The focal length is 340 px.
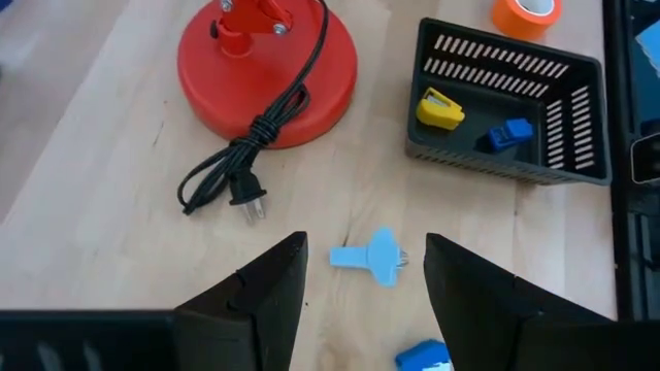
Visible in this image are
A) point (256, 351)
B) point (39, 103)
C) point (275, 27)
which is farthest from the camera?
point (39, 103)

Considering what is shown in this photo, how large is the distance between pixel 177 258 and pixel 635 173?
1.270ft

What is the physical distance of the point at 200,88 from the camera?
0.830ft

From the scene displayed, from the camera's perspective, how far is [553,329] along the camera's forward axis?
0.171 feet

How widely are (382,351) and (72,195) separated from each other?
0.253 meters

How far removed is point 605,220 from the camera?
11.65 inches

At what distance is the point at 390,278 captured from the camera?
0.704 feet

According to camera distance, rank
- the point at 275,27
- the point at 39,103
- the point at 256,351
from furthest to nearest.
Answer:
the point at 39,103, the point at 275,27, the point at 256,351

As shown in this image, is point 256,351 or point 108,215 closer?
point 256,351

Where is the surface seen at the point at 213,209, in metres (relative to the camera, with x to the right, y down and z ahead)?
(-0.090, 0.016, 0.253)

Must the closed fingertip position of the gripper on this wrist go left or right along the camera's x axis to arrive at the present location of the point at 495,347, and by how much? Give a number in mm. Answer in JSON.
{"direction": "right", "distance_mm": 23}

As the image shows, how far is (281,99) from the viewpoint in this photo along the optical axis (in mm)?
237

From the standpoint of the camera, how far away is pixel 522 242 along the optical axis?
0.912 feet

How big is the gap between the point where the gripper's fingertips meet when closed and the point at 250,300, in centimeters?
5.4

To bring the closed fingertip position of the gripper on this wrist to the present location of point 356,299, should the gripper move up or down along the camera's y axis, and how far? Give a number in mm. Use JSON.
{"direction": "down", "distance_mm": 63}

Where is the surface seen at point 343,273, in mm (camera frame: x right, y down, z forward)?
(8, 64, 252)

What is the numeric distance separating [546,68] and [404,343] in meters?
0.258

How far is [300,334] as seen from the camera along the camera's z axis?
0.235 m

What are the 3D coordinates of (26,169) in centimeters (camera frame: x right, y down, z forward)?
(-22.7, -1.4, 24.5)

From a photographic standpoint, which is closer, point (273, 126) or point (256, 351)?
point (256, 351)

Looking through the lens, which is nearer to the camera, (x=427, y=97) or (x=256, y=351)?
(x=256, y=351)

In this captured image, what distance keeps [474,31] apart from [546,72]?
7.7cm

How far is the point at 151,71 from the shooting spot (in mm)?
281

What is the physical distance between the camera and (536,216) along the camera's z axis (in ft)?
0.942

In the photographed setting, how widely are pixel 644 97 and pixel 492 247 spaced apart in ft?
0.790

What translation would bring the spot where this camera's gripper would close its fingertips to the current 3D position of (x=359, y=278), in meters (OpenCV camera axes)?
(0.010, 0.049, 0.142)

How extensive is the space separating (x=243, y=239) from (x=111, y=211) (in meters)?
0.099
